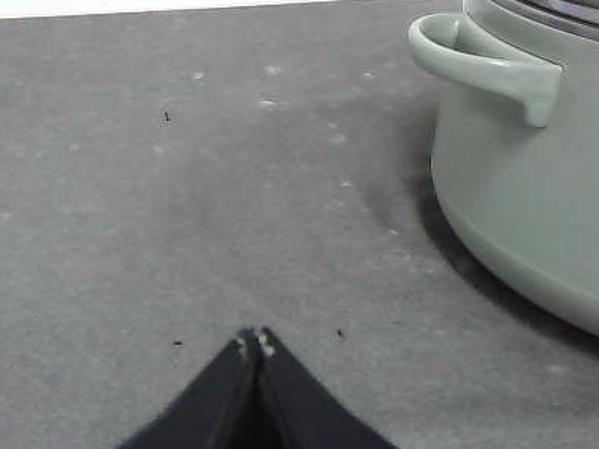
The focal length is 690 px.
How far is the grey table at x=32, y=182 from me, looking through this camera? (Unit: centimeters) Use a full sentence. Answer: The camera sees the grey table at x=32, y=182 at a depth of 42.6 cm.
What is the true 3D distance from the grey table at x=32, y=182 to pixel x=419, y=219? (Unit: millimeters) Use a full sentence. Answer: The estimated distance from pixel x=419, y=219 to the grey table at x=32, y=182 is 240 mm.
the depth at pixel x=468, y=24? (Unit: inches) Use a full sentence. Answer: Pixel x=468, y=24 lies at roughly 12.0 in from the camera.
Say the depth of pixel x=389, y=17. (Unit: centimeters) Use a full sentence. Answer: The camera sees pixel x=389, y=17 at a depth of 71.7 cm.
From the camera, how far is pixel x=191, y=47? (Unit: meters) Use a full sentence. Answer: From the viewpoint of this photo, pixel x=191, y=47 is 0.639 m away.
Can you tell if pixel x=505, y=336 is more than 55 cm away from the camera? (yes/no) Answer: no
